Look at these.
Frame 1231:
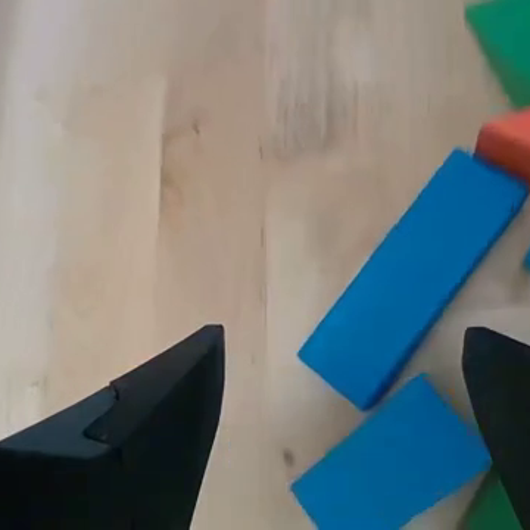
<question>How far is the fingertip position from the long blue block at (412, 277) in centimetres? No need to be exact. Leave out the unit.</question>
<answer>5</answer>
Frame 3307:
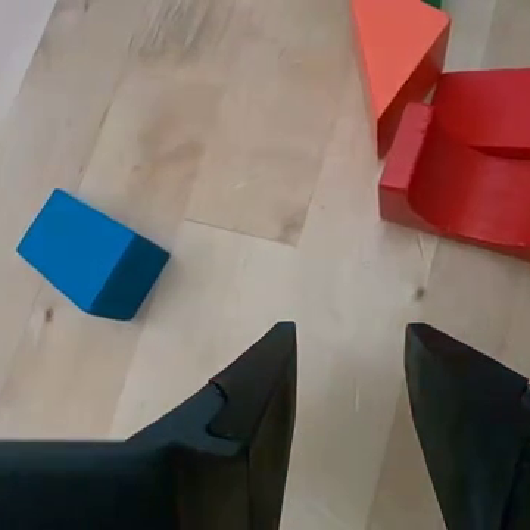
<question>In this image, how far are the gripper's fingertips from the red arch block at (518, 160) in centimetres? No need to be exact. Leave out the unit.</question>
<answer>9</answer>
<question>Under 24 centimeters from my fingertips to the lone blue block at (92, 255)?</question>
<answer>yes</answer>
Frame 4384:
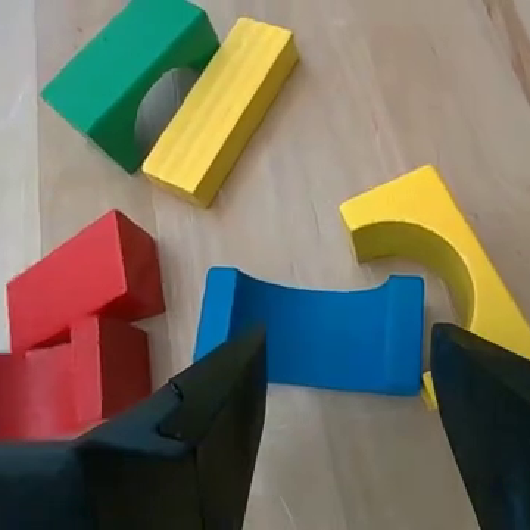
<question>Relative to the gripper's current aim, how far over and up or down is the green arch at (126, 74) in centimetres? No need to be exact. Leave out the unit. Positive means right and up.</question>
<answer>-7, 6</answer>
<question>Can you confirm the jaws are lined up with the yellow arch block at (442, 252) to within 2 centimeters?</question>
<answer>no</answer>
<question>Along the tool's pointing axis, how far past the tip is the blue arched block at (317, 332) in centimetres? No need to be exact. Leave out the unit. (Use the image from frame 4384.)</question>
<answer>3</answer>
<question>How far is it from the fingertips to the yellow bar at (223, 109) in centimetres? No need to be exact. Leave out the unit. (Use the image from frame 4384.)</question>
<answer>11</answer>
